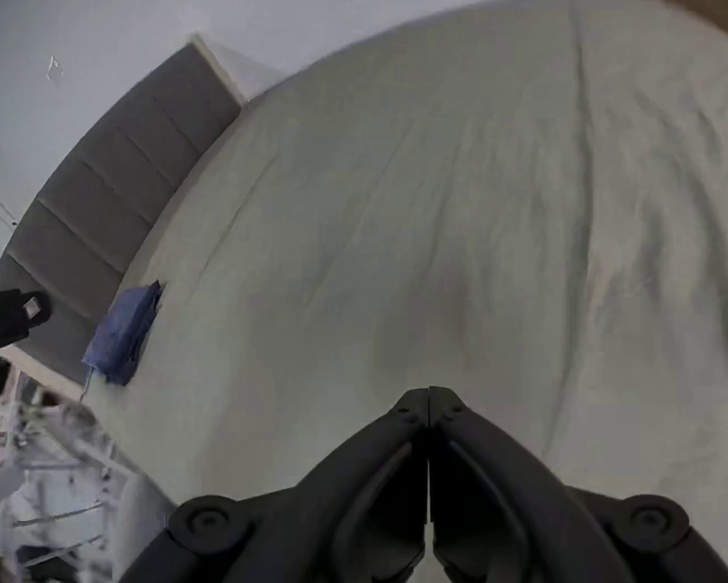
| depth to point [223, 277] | 0.416 m |
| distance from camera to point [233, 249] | 0.442 m |
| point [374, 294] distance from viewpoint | 0.269 m |
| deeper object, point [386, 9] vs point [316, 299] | point [386, 9] |
